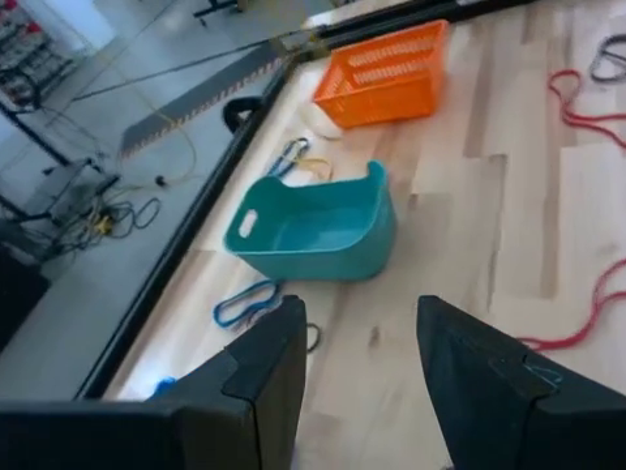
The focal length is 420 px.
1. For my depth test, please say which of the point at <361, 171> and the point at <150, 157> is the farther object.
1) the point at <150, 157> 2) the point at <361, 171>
1
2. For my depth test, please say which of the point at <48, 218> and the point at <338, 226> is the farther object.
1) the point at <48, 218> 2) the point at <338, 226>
1
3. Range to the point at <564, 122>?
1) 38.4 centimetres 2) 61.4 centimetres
1
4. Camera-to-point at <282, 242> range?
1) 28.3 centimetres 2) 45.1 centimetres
2
